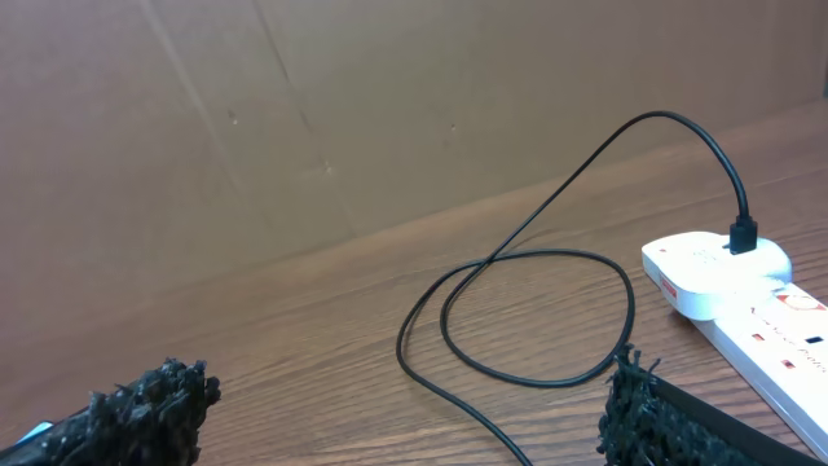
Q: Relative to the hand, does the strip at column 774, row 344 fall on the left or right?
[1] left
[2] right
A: 2
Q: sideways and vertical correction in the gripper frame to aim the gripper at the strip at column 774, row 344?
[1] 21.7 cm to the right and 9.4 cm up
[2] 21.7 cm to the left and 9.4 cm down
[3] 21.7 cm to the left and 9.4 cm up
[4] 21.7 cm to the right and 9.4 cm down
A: 4
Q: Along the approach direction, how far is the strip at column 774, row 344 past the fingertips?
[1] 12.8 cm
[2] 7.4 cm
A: 1
